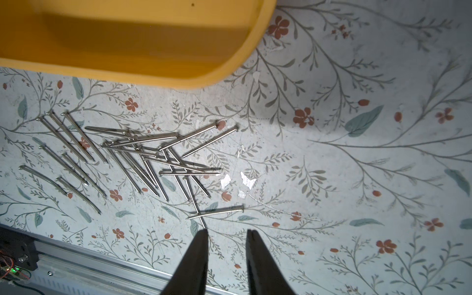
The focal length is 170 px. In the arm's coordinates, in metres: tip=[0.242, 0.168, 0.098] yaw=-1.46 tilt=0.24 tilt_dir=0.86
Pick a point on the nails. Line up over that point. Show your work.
Nails: pixel (142, 155)
Where the gripper would land: (244, 168)
Offset right in the image: about -0.121 m
Offset up in the image: about 0.007 m
Image right, in the arm's axes = (cos(yaw), sin(yaw)) = (cos(-1.46), sin(-1.46)) = (0.111, -0.994)
Image up, in the arm's axes = (-sin(yaw), cos(yaw)) = (0.994, 0.111)
Move = offset right * image right + offset up * image up = -0.121 * (0.111, -0.994) + 0.007 * (0.994, 0.111) = (-0.006, 0.121) m
Target = tip + move = (0.242, 0.168) + (-0.006, 0.121) = (0.236, 0.289) m
Distance to move = sqrt((-0.006)^2 + 0.121^2) = 0.121 m
Lined up before moving (within 0.02 m)? 0.121 >= 0.02, so no
